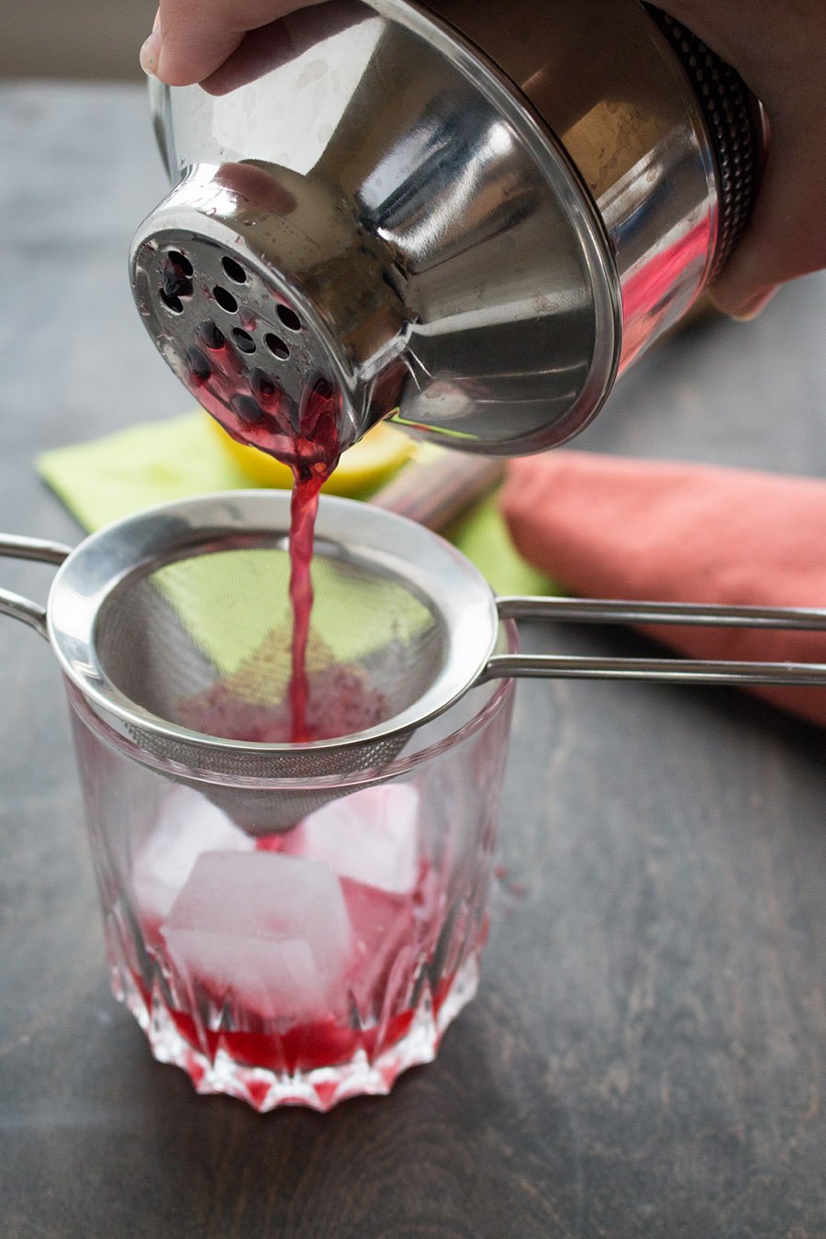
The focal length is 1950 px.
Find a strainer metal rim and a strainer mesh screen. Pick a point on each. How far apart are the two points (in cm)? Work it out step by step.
Strainer metal rim: pixel (273, 524), depth ≈ 41.6 cm
Strainer mesh screen: pixel (247, 636), depth ≈ 42.7 cm
Difference in the image plane ≈ 2.5 cm
Depth difference = 42.7 − 41.6 = 1.1 cm
Distance = √(difference in the image plane² + depth difference²) = √(2.5² + 1.1²) = 2.7 cm
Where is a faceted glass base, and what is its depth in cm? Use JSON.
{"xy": [276, 1051], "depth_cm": 38.8}
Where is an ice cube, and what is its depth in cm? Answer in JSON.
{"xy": [262, 935], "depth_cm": 38.0}
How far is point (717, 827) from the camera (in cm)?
45.6
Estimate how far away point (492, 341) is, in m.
0.35
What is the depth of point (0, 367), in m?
0.62
